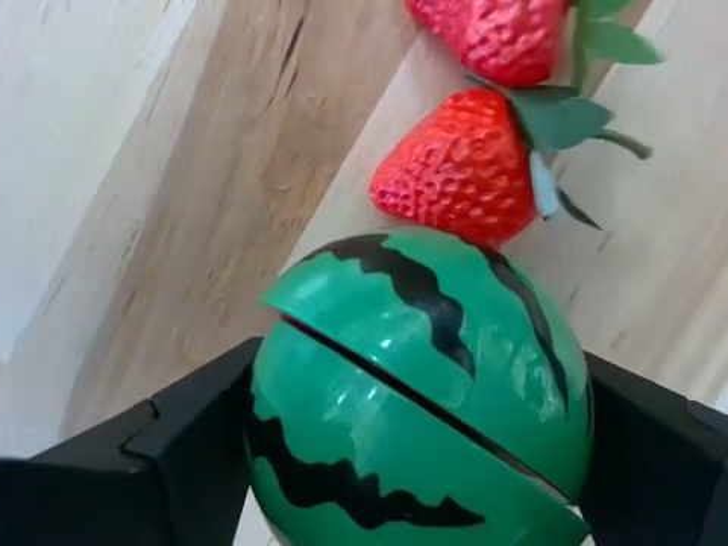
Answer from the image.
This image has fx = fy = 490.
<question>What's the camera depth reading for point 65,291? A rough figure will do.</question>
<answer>0.11 m</answer>
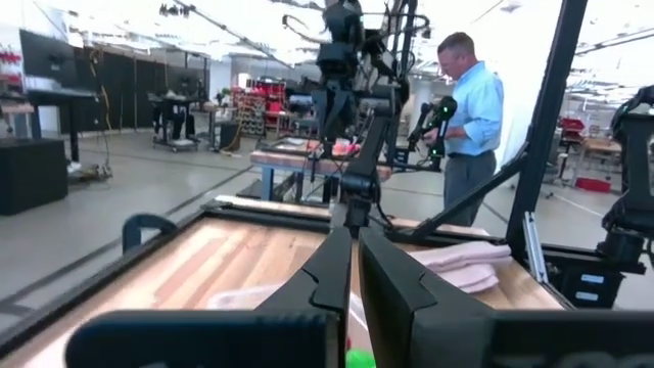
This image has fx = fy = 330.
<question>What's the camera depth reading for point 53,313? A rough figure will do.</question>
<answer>0.40 m</answer>
